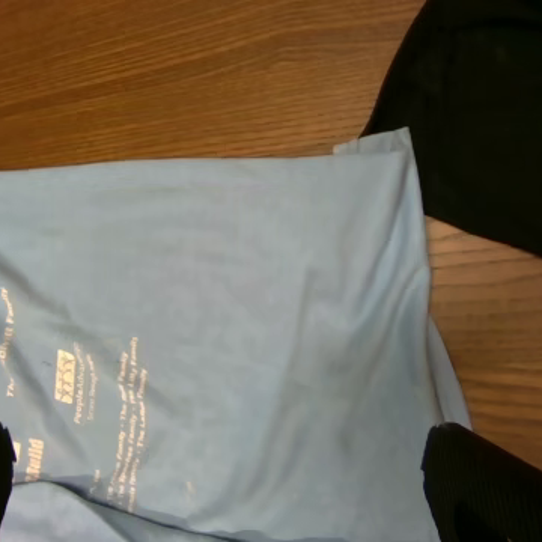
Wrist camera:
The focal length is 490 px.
If you pull the light blue T-shirt at pixel (163,309) toward the centre of the photo, on which side of it are you, right or left? Right
Would a gripper nudging the light blue T-shirt at pixel (163,309) straight to the image's closest side edge push it right or left? Left
